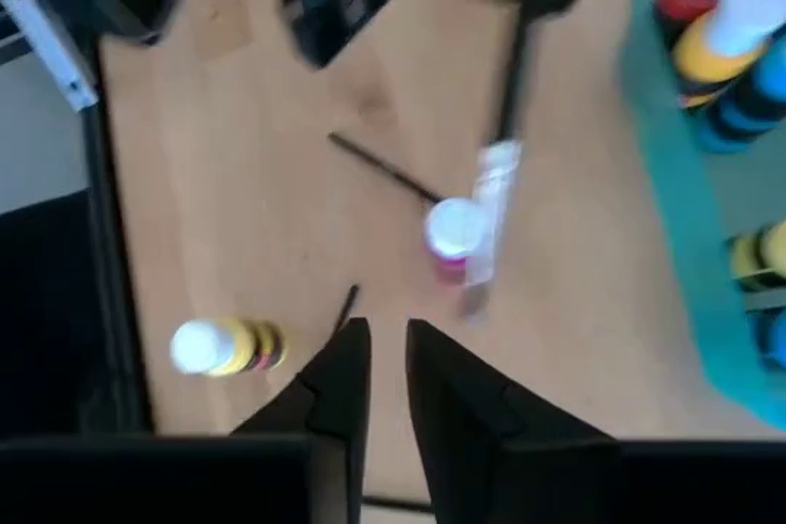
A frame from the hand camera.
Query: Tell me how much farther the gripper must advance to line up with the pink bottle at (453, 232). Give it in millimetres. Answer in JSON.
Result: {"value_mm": 119}
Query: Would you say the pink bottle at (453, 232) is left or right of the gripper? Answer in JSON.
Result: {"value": "right"}
